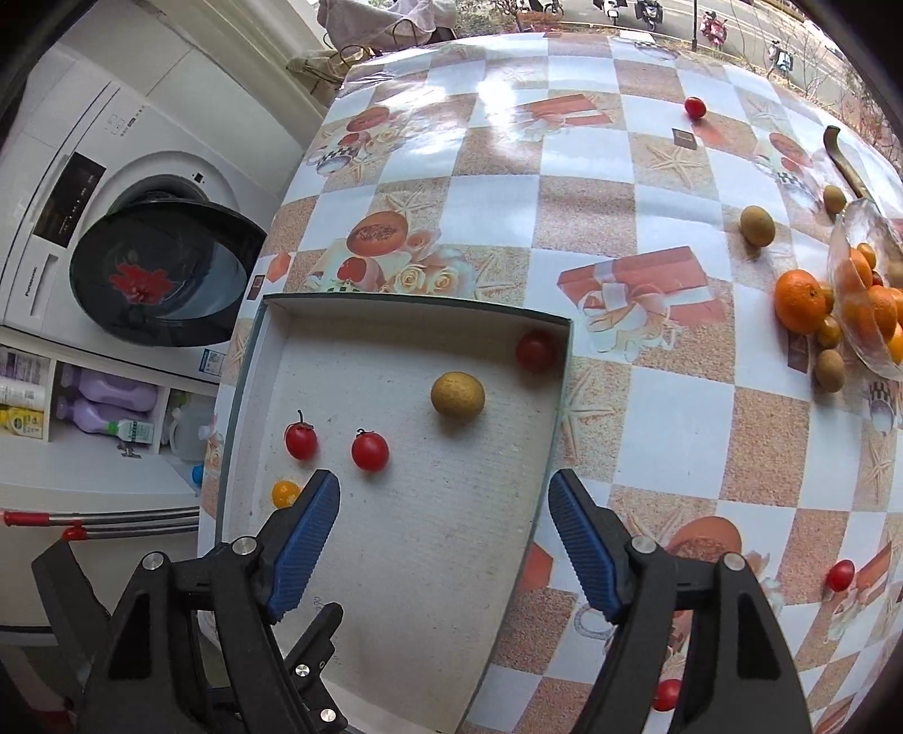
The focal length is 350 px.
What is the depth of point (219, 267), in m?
0.710
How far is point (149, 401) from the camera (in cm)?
70.5
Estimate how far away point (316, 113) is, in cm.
72.2
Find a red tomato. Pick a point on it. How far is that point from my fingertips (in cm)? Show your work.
Where the fingertips would meet: pixel (445, 481), depth ≈ 12.9 cm
Red tomato: pixel (368, 449), depth ≈ 18.7 cm
Ahead = object depth - fingertip depth = 18.7 - 12.9 = 5.8 cm
Right of the fingertips ≈ -4.2 cm
Down from the fingertips ≈ -0.1 cm
Straight-line distance = √(ahead² + right² + down²) = √(5.8² + (-4.2)² + (-0.1)²) = 7.2 cm
